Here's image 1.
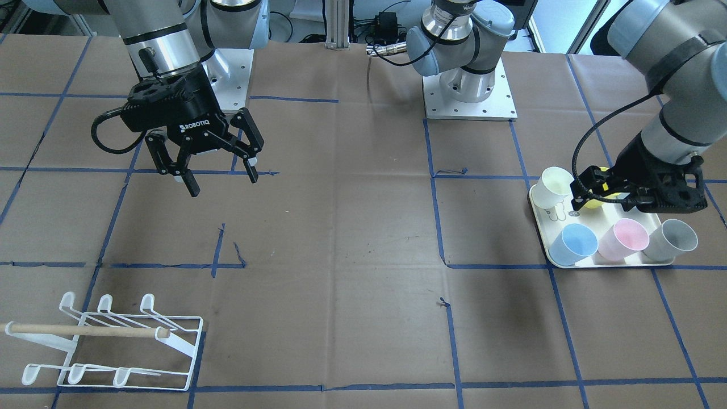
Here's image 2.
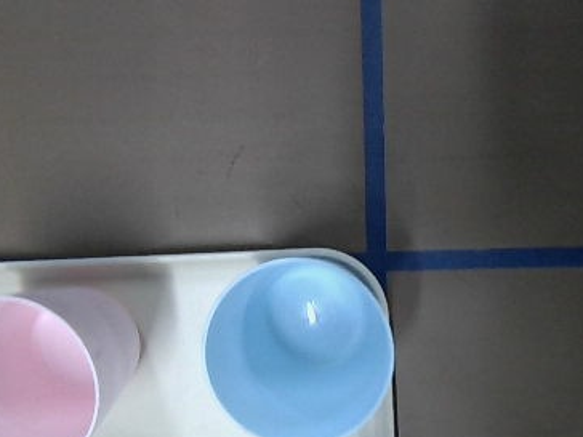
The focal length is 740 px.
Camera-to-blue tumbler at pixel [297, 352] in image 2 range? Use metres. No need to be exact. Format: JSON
{"answer_m": 0.38}

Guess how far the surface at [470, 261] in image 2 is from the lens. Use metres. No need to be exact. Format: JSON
{"answer_m": 0.37}

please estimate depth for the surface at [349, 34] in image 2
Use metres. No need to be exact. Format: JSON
{"answer_m": 0.37}

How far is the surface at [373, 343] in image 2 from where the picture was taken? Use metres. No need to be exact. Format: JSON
{"answer_m": 0.33}

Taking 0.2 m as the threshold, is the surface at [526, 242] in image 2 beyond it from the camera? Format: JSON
{"answer": true}

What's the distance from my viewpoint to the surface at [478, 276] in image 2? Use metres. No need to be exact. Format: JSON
{"answer_m": 0.37}

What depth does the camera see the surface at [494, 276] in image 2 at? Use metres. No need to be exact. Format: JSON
{"answer_m": 0.36}

